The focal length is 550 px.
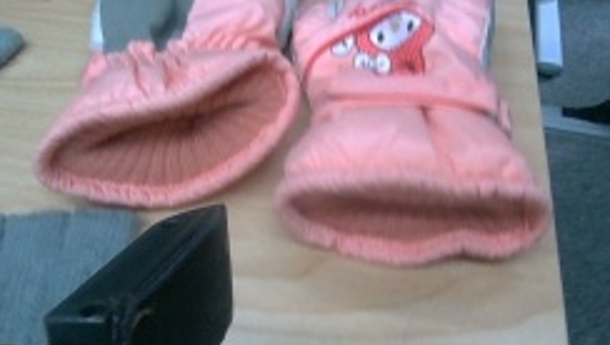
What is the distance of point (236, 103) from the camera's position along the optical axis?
0.229 m

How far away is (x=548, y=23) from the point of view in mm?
1421

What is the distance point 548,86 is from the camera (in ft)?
4.152

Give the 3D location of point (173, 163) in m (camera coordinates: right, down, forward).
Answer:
(-0.051, -0.003, 0.226)

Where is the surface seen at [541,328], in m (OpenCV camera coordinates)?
(0.087, 0.057, 0.186)

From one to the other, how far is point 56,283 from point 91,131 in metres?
0.055

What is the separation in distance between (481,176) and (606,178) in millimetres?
1039

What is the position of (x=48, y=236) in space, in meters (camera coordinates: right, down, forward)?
(-0.092, 0.024, 0.214)

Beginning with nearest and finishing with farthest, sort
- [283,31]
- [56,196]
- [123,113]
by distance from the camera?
[123,113]
[56,196]
[283,31]

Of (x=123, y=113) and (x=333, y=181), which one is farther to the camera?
(x=123, y=113)

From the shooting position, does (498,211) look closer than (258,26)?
Yes

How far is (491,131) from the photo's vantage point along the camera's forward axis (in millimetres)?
190

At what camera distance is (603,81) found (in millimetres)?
1276

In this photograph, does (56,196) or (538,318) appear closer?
(538,318)

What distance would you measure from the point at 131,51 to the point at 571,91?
1238mm

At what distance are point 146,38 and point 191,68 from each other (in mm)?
48

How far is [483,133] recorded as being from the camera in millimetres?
188

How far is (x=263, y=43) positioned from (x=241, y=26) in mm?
13

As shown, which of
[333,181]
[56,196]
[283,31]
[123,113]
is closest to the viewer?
[333,181]

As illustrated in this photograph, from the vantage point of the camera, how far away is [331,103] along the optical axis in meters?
0.214

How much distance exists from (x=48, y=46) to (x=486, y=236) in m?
0.257

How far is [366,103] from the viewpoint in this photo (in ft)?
0.682

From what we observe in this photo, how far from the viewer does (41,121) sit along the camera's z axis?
277 mm
